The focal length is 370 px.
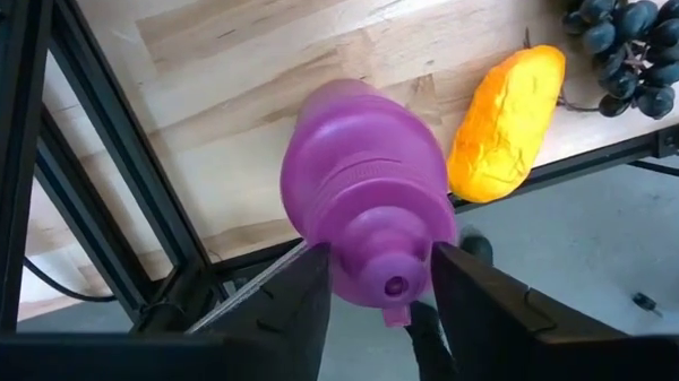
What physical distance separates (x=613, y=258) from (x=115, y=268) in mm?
1603

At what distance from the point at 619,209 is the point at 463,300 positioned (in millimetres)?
1519

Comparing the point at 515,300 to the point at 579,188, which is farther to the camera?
the point at 579,188

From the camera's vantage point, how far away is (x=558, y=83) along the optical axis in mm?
231

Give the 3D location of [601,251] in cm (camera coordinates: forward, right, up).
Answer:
(131.7, 97.2, -22.7)

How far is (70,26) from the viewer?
0.747ft

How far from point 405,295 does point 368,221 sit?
0.023 metres

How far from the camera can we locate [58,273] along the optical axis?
308mm

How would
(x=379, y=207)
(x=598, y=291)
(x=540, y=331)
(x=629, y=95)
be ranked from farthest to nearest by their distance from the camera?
(x=598, y=291) > (x=629, y=95) > (x=379, y=207) > (x=540, y=331)

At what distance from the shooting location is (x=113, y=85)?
252 mm

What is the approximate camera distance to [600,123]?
28.1cm

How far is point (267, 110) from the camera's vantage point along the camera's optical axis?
26.7 centimetres

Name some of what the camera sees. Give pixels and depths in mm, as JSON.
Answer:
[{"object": "purple bottle", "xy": [364, 193], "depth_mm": 105}, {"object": "cap", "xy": [376, 261], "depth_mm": 98}]

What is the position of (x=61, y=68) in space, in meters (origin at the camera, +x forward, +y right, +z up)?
(0.236, -0.176, 0.078)

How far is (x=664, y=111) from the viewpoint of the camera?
0.231 m

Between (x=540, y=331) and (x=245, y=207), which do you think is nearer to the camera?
(x=540, y=331)

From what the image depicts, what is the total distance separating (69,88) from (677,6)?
0.401 m

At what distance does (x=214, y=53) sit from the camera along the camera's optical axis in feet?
0.824
